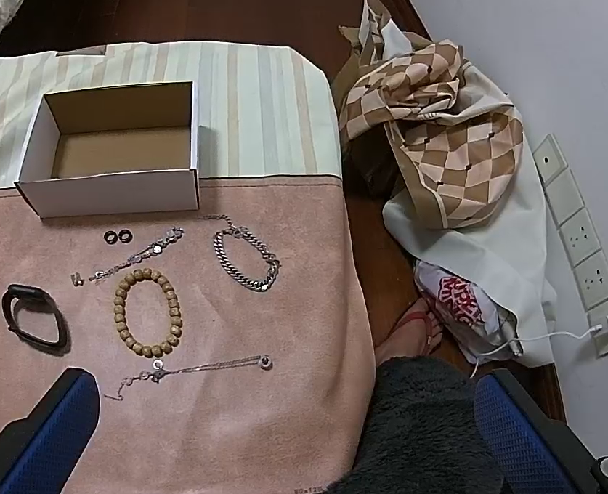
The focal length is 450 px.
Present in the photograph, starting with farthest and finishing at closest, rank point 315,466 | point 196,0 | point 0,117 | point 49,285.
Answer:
point 196,0, point 0,117, point 49,285, point 315,466

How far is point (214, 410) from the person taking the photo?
1.210 ft

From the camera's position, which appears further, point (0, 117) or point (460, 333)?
point (460, 333)

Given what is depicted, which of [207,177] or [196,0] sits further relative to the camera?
[196,0]

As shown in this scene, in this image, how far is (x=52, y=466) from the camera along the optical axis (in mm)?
77

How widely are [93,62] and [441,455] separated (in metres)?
0.612

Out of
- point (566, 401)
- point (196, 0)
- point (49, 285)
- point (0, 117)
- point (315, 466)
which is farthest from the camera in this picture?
point (196, 0)

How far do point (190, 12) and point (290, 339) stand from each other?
126.9 cm

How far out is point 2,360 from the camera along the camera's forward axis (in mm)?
350

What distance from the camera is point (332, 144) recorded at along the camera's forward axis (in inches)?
20.28

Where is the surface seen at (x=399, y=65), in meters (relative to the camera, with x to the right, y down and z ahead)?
(0.195, -0.365, 0.842)

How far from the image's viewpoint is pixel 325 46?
1287 millimetres

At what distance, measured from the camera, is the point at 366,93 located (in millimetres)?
839

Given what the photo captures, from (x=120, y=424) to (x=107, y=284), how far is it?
0.444 feet

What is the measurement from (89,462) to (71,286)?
6.71 inches

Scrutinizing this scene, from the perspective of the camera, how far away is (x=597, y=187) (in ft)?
2.256

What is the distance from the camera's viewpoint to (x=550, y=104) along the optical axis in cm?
78.6

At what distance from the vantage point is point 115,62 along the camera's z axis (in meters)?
0.523

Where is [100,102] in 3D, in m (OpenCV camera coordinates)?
(-0.224, -0.160, 0.441)

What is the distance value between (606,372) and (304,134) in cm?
68.5

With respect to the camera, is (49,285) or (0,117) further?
(0,117)

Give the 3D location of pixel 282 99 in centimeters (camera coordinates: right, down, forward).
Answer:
(-2.6, -18.3, 53.3)

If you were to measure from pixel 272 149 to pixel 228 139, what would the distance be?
52 mm
